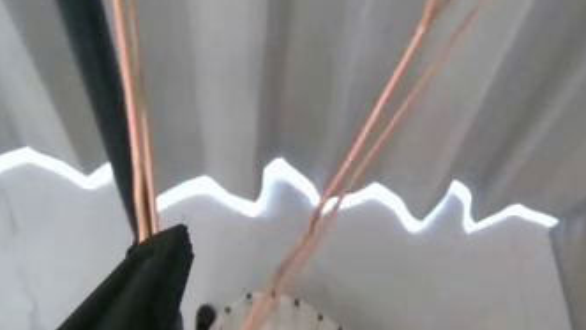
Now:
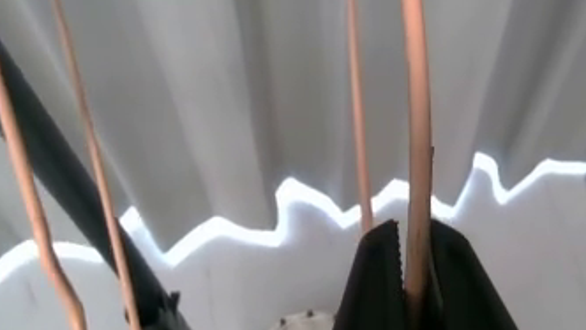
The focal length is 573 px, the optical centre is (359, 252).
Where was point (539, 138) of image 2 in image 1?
[511, 183]
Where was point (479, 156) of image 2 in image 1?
[456, 183]
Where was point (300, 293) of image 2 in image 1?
[266, 276]
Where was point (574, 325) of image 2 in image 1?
out of view
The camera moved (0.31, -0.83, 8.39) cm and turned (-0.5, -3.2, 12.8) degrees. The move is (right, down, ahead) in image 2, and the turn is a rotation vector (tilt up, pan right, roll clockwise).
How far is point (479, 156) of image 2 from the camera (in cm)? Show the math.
In image 1: (456, 183)
Lens distortion: small
With the camera's turn undone = (456, 183) rotated by (0.5, 3.2, -12.8) degrees = (471, 154)
Parallax in x = 471 - 479 = -8 px, too small to triangulate
Estimated depth ≈ 134.8 cm
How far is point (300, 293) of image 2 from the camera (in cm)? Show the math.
In image 1: (266, 276)
Lens distortion: small
With the camera's turn undone = (266, 276) rotated by (0.5, 3.2, -12.8) degrees = (305, 287)
Parallax in y = 287 - 293 = -6 px, too small to triangulate
Estimated depth ≈ 122.8 cm
